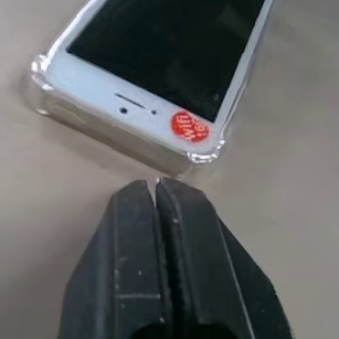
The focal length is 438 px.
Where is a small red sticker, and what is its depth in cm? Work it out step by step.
Position in the image: (188, 127)
Opposite edges: (171, 117), (205, 138)
Size in the image = √((205 − 171)² + (138 − 117)²) = 40 px
True size ≈ 1.0 cm
Depth = focal length × true size ÷ size in the image = 438 × 1.0 ÷ 40 = 10.9 cm
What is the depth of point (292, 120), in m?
0.142
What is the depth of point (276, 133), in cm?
13.7
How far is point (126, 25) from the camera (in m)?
0.133
